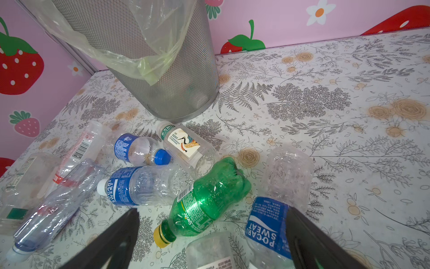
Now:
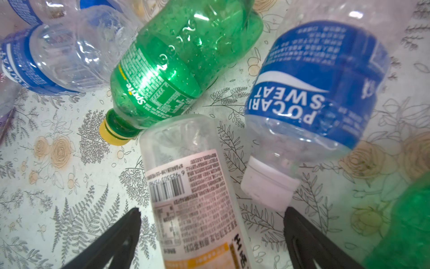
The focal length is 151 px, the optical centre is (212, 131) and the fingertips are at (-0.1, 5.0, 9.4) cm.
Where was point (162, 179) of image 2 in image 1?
out of view
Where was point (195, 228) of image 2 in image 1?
out of view
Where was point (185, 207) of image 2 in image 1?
out of view
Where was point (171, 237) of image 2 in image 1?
out of view
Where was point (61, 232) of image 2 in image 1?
out of view
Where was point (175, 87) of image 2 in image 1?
[209, 216]
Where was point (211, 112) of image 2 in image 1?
[224, 226]
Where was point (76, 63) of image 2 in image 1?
[154, 194]
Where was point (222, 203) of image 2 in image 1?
out of view
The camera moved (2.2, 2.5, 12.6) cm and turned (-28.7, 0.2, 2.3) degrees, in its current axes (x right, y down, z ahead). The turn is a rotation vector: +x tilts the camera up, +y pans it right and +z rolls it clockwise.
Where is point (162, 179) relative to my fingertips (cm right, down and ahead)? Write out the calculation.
Same point in image 1: out of view, so can't triangulate
Depth ≈ 8.8 cm
Right of the camera ≈ -2.9 cm
Down from the camera ≈ 2.6 cm
From the fingertips = (right, down, depth) − fingertips = (-2.9, 2.6, 8.8) − (-0.1, 5.0, 9.4) = (-2.8, -2.4, -0.6) cm
If I closed now, would that point be between the fingertips? no
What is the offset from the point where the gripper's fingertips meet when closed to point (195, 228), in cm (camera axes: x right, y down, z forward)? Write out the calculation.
Same point in image 1: out of view, so can't triangulate
Depth ≈ 8.2 cm
Right of the camera ≈ -0.9 cm
Down from the camera ≈ 4.9 cm
From the fingertips = (right, down, depth) − fingertips = (-0.9, 4.9, 8.2) − (-0.1, 5.0, 9.4) = (-0.8, -0.1, -1.2) cm
If I closed now, would that point be between the fingertips? yes
